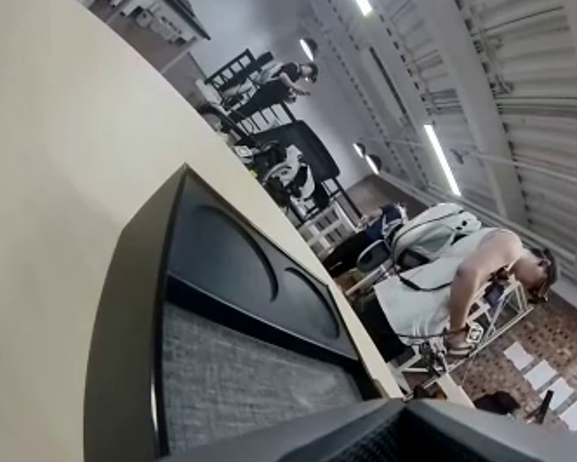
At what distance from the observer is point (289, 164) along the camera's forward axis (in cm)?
132.7

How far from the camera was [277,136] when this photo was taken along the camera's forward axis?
57.91 inches

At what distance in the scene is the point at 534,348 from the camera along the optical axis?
162.9cm

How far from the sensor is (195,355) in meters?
0.113

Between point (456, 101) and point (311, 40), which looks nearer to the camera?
point (456, 101)

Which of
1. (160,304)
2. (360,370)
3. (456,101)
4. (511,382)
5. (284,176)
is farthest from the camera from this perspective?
(456,101)

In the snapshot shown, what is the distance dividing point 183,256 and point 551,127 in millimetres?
2922

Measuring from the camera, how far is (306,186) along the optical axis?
1271mm

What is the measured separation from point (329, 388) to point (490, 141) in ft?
10.768

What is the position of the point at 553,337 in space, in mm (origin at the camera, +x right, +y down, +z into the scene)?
(2536, 1057, 1527)

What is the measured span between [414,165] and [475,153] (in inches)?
68.06

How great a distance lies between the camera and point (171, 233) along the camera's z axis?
0.462ft

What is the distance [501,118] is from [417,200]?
6.942 feet

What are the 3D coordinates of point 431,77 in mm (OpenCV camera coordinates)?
(1807, -2287, 3106)

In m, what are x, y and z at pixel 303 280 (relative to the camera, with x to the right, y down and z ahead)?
(0.012, 0.046, 0.248)

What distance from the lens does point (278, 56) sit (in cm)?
468.7

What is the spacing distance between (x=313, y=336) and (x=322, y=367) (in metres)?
0.027

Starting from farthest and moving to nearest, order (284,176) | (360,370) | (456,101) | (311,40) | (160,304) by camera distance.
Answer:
(311,40), (456,101), (284,176), (360,370), (160,304)

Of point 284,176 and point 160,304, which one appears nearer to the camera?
point 160,304

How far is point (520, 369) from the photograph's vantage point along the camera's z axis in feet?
5.291

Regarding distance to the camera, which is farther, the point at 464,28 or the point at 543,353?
the point at 464,28

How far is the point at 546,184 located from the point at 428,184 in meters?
2.232

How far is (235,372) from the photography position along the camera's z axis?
123 mm
